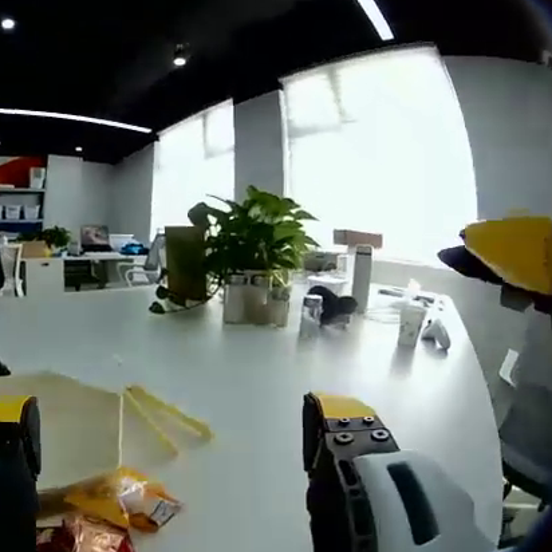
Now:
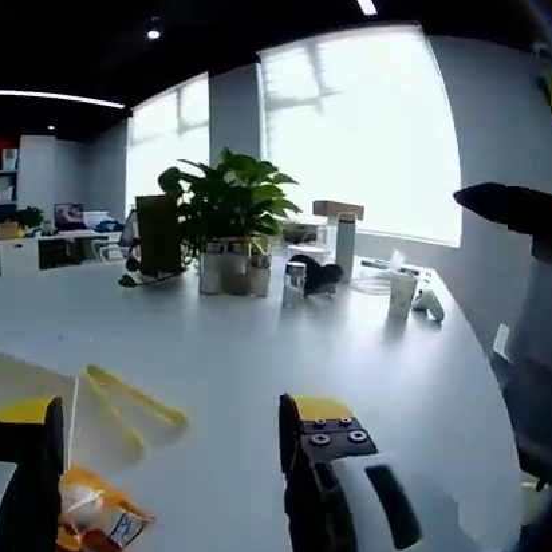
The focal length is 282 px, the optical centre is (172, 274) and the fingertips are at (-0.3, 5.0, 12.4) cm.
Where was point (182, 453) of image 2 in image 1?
[209, 457]
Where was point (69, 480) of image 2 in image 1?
[118, 474]
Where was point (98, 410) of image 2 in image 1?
[138, 421]
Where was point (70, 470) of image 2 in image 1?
[120, 467]
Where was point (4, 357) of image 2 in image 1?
[51, 374]
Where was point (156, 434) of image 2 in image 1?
[186, 442]
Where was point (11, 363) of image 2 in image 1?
[57, 380]
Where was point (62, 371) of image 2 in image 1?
[106, 389]
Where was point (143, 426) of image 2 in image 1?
[175, 435]
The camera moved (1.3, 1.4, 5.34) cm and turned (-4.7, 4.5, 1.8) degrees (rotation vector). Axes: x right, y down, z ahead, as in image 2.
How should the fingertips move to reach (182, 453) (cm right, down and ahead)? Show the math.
Same point in image 1: (209, 457)
Lens distortion: too large to triangulate
Depth ≈ 18.8 cm
Right of the camera ≈ 0.8 cm
Down from the camera ≈ 14.0 cm
From the fingertips = (right, down, depth) - fingertips = (0.8, 14.0, 18.8) - (-0.3, 5.0, 12.4) = (1.1, 9.0, 6.4) cm
Would the fingertips close on that exact spot? no
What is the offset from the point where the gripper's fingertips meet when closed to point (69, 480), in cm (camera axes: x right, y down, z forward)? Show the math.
Same point in image 1: (118, 474)
Lens distortion: too large to triangulate
Depth ≈ 13.7 cm
Right of the camera ≈ -6.7 cm
Down from the camera ≈ 13.4 cm
From the fingertips = (right, down, depth) - fingertips = (-6.7, 13.4, 13.7) - (-0.3, 5.0, 12.4) = (-6.4, 8.4, 1.3) cm
Would the fingertips close on that exact spot? no
